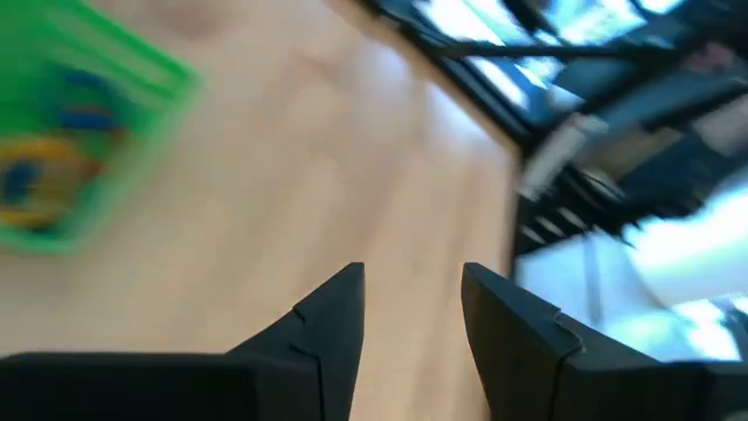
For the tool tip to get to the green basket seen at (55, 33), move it 22.7 cm to the left, 8.4 cm up and 18.1 cm forward.
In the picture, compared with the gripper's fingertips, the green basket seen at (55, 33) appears higher.
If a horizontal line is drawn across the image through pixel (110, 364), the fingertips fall above it.
